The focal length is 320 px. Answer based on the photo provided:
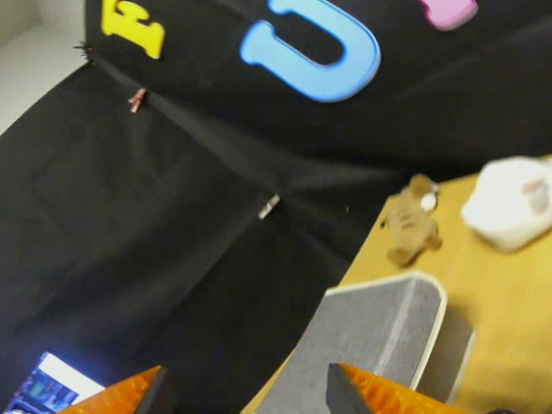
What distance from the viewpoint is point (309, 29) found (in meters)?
0.63

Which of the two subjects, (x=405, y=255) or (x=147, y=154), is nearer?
(x=405, y=255)

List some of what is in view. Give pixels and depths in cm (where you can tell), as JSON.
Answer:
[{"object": "lit screen", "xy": [46, 388], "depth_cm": 66.6}, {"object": "storage box", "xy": [371, 344], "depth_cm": 33.2}, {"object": "wooden table", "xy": [538, 315]}, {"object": "small brown plush toy", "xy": [410, 221], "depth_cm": 67.5}]

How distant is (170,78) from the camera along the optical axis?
106.8 cm

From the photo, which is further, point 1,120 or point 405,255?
point 1,120

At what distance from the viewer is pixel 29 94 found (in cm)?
112.6

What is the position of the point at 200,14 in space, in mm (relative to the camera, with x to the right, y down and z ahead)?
(-192, -622, 726)

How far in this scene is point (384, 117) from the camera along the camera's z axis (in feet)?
2.48

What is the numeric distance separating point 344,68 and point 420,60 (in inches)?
7.41

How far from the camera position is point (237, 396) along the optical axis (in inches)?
38.59

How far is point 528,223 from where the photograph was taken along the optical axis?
0.37 metres

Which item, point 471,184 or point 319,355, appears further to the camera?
point 471,184

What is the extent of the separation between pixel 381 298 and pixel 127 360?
98.5cm

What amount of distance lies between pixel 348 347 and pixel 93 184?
112.7 cm

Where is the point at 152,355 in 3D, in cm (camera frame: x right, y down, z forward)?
(-43.4, 59.5, 96.3)

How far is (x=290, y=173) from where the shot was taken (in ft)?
3.80

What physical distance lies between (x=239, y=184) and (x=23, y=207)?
88.9 cm

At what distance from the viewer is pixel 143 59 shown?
104.6 cm
